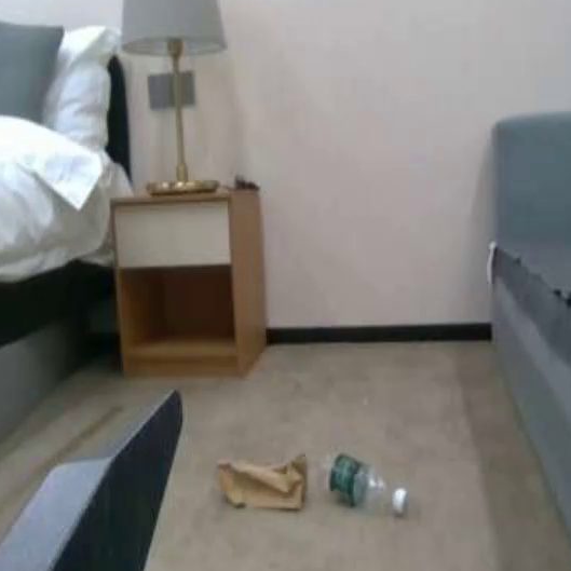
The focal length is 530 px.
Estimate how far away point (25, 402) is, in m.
1.40
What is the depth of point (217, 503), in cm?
101.4
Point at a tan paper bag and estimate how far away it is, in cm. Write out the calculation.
Pixel: (250, 485)
Opposite edges: (219, 482), (306, 482)
Span in pixels = 306 − 219 = 87 px
Real span ≈ 16.9 cm
Depth = focal length × real span / span in pixels = 530 × 16.9 / 87 = 103.0 cm
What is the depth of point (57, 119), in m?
1.68
